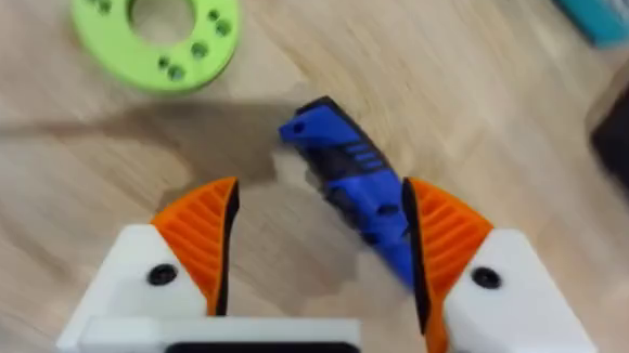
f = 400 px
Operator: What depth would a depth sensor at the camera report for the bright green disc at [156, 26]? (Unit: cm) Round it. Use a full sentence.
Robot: The bright green disc at [156, 26] has a depth from the camera of 24 centimeters.
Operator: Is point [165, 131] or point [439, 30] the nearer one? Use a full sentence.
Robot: Comparing point [165, 131] with point [439, 30], the nearer to the camera is point [165, 131].
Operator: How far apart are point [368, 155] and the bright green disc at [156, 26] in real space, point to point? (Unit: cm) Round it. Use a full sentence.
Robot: Going straight from point [368, 155] to the bright green disc at [156, 26] covers 15 centimeters.
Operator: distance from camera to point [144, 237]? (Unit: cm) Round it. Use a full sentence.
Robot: Looking through the camera, point [144, 237] is about 16 centimeters away.
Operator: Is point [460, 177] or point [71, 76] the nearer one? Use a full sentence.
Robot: Comparing point [460, 177] and point [71, 76], the smaller distance from the camera belongs to point [71, 76].
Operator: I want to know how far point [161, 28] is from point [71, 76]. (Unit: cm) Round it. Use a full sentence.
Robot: Taking depth into account, point [161, 28] and point [71, 76] are 6 centimeters apart.
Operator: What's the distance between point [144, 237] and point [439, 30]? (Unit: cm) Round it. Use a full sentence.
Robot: distance from point [144, 237] to point [439, 30] is roughly 26 centimeters
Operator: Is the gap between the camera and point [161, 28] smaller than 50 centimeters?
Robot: Yes
